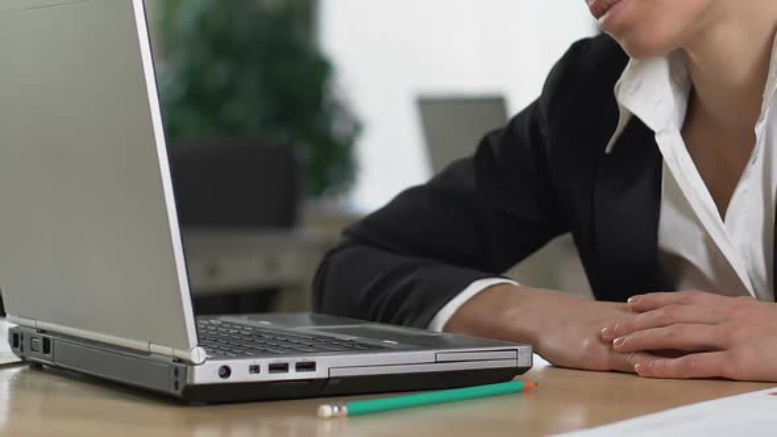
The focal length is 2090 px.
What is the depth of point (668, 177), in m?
1.87
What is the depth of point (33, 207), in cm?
154.0
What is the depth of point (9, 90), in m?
1.54
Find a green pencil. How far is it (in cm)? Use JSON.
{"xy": [422, 399], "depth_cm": 146.6}
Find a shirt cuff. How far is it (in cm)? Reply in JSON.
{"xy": [462, 300], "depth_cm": 179.1}
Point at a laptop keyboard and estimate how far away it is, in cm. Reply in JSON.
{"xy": [267, 341], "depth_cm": 155.6}
